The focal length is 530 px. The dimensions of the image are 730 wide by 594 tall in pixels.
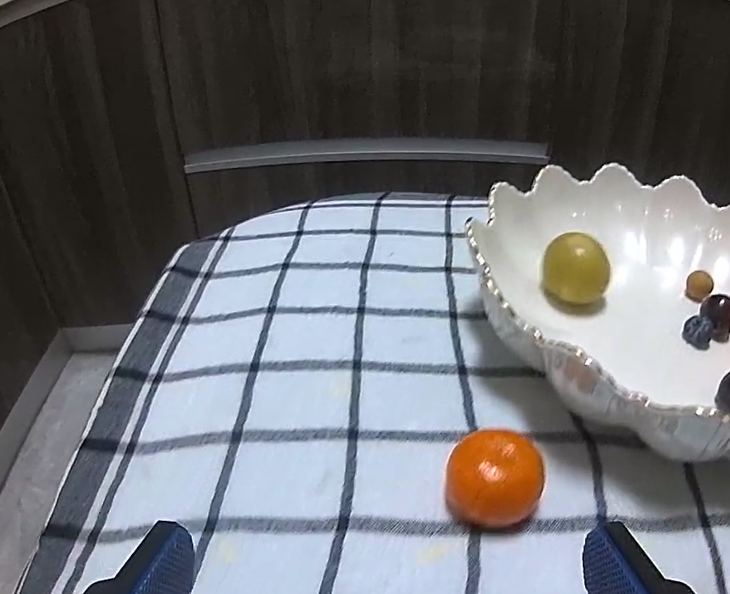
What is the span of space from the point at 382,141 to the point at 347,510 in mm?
662

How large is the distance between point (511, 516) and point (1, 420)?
3.122ft

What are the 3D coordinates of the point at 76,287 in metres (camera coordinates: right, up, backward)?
(-0.582, 0.039, -0.948)

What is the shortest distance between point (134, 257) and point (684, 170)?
0.995 meters

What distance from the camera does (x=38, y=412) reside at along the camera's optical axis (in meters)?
0.911

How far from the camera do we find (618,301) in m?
0.342

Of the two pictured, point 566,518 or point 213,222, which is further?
point 213,222

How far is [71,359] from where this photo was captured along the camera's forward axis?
104.5cm

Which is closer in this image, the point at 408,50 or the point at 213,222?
the point at 408,50

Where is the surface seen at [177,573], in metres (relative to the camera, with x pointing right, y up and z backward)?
(-0.039, -0.055, -0.091)

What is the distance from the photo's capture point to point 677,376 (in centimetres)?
27.8

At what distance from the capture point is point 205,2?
65.7 cm

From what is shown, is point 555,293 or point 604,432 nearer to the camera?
point 604,432

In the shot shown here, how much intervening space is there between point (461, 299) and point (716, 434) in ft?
0.665

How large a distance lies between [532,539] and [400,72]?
0.681 metres

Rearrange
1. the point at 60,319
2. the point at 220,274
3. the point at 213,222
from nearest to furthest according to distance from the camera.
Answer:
the point at 220,274, the point at 213,222, the point at 60,319

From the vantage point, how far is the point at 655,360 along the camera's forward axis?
291 mm

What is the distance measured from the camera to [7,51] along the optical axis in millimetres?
661

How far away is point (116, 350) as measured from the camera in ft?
3.444

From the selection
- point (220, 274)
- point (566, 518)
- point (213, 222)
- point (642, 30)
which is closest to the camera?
point (566, 518)

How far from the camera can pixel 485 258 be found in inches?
11.94

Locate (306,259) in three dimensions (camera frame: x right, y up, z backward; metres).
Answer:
(-0.044, 0.029, -0.397)

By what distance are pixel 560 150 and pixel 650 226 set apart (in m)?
0.451
